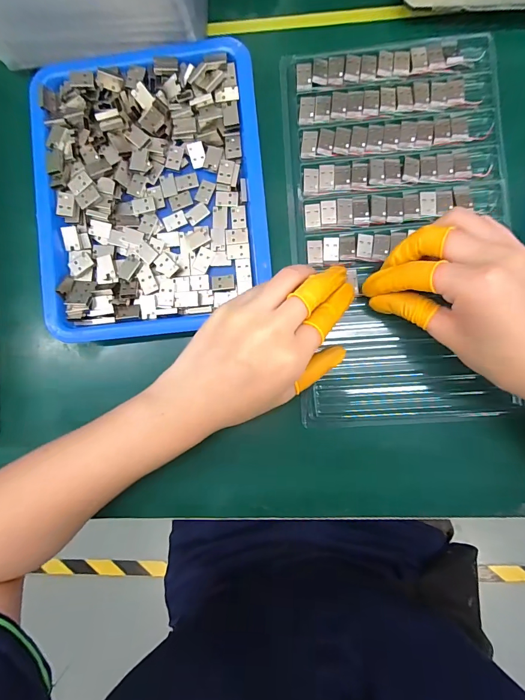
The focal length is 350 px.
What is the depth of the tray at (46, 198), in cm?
26.7
